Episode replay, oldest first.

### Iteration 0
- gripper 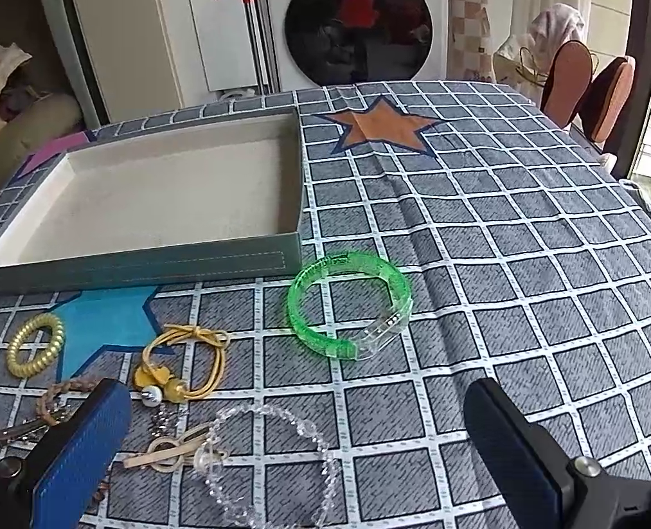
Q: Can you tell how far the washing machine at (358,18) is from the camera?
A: About 43.6 inches
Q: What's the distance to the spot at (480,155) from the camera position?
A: About 14.3 inches
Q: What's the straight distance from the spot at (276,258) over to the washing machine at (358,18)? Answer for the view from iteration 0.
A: About 46.4 inches

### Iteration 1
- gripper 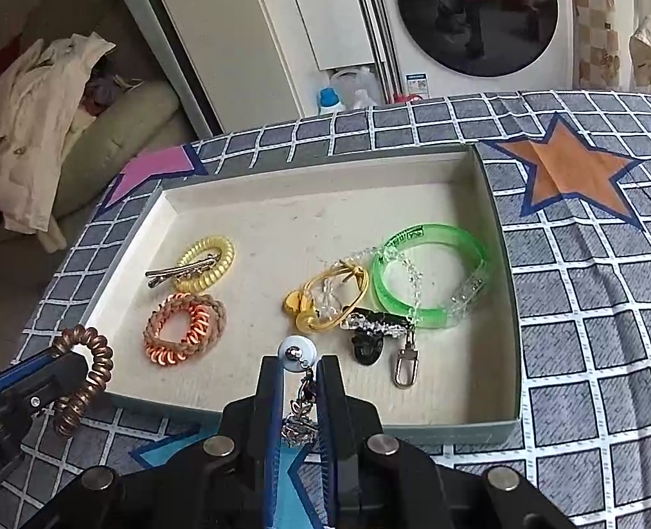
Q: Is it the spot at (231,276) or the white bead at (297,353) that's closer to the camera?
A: The white bead at (297,353)

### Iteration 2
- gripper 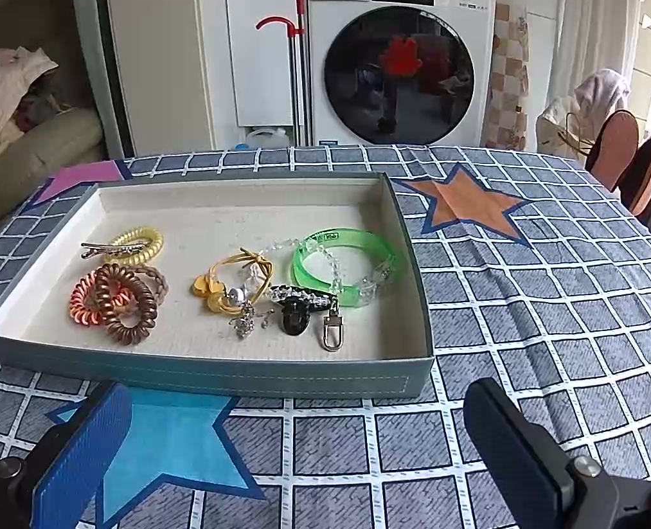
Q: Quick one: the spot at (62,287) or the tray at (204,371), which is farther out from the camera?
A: The spot at (62,287)
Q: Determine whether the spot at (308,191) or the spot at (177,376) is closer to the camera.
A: The spot at (177,376)
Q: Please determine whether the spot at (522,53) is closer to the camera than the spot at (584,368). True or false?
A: False
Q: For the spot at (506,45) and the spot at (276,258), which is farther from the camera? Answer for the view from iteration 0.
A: The spot at (506,45)
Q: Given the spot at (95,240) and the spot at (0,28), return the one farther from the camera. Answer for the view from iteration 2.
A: The spot at (0,28)
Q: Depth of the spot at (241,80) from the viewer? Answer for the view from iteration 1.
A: About 38.5 inches
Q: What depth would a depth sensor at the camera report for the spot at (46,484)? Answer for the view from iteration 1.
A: About 8.0 inches
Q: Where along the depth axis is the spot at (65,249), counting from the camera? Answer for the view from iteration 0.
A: About 11.8 inches
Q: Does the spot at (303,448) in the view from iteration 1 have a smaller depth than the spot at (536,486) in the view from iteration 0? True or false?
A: False
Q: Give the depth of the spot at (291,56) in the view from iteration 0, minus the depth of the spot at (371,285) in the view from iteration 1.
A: 37.4 inches
